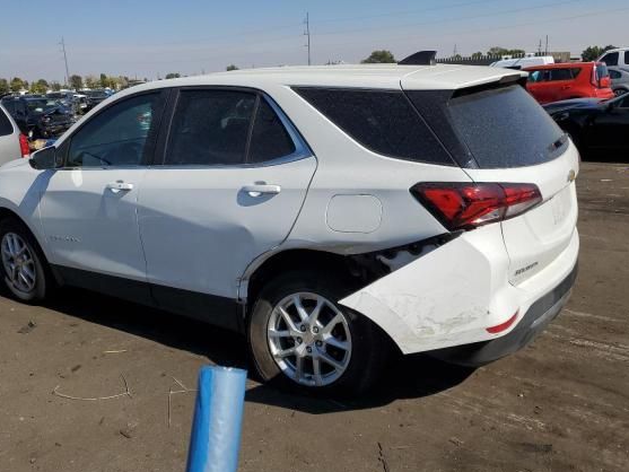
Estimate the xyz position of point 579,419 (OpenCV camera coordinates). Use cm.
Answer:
(132, 91, 319)

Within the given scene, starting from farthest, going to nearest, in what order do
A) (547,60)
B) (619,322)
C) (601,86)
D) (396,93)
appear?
1. (547,60)
2. (601,86)
3. (619,322)
4. (396,93)

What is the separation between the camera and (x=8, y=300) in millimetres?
5215

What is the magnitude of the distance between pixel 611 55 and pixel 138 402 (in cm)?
2507

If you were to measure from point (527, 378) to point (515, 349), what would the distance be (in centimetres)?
68

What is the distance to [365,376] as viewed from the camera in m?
3.19

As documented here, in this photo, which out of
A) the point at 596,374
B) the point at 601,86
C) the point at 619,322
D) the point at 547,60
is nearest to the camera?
the point at 596,374

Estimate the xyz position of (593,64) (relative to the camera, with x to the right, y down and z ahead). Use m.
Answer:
(7.72, -4.74, 17.74)

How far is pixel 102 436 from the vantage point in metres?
3.17

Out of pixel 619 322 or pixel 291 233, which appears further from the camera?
pixel 619 322

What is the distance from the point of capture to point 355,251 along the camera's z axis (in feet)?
9.96

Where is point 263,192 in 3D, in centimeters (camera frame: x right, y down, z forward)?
(-27, -23, 330)

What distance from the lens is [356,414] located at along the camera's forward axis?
3.27 metres

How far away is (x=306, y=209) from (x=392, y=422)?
1.16 metres

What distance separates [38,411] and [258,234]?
1.55 metres

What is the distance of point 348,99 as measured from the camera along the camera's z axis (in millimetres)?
3190

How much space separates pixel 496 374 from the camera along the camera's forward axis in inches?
145

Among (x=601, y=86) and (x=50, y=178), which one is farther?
(x=601, y=86)

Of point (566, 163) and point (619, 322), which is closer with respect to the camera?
point (566, 163)

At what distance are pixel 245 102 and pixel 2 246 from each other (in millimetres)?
2819

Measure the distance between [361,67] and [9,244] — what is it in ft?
10.6

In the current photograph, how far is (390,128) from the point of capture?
3053 mm

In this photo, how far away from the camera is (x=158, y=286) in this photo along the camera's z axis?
3.92 m
